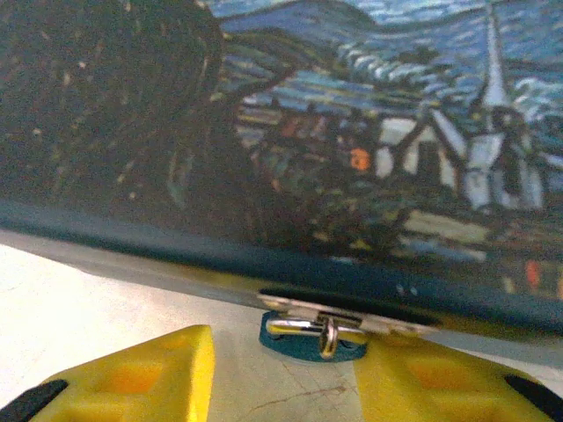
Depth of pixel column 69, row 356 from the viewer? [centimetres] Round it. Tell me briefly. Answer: About 10 cm from the camera.
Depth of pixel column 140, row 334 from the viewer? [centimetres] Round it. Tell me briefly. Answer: About 10 cm from the camera.
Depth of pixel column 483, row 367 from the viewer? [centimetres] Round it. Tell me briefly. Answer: About 7 cm from the camera.
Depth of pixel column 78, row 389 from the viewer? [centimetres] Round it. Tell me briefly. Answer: About 6 cm from the camera.
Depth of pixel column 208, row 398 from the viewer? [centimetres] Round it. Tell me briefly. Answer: About 9 cm from the camera.
